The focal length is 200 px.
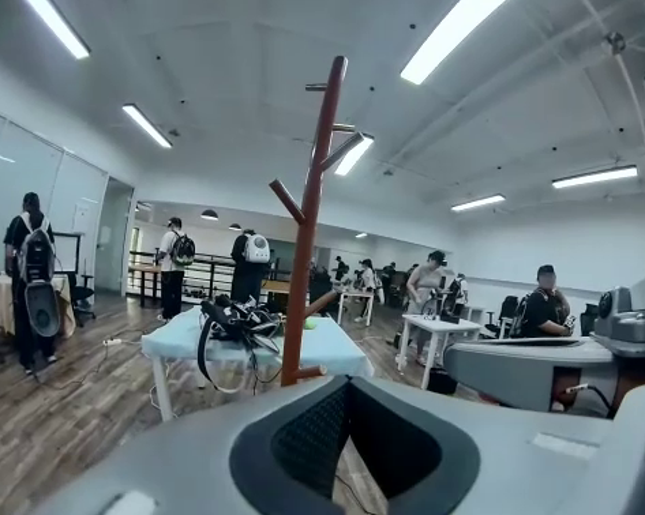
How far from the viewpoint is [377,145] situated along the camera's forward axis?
354.6 cm

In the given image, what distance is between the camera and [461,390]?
5.844 feet

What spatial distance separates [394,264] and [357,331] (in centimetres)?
253.9

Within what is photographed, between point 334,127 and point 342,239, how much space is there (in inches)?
201.22

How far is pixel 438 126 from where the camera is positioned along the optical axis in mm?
2522

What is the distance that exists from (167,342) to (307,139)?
3.99m

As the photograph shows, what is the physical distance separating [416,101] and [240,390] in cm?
398.8

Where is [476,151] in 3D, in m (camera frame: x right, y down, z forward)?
(2.480, -1.832, 2.697)

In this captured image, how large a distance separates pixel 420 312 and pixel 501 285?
303.6 cm

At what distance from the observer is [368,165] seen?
4.21 meters

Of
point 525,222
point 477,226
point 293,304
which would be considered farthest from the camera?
point 477,226

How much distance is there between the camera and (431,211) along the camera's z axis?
15.990ft

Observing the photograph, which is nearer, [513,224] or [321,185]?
[321,185]

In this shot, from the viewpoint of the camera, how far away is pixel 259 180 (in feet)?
13.77

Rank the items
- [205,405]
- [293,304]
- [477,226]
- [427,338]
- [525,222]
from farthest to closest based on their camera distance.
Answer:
[477,226] → [525,222] → [427,338] → [205,405] → [293,304]

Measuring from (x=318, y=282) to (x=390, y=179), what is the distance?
2.88m

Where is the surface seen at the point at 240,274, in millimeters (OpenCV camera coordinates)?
(-1119, 220, 2755)

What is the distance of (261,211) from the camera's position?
4.27 metres

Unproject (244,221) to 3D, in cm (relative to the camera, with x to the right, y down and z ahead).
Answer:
(-201.1, -94.6, 525.8)

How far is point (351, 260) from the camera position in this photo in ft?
18.15

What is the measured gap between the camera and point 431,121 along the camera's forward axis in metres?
2.58

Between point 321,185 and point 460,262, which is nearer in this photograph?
point 321,185
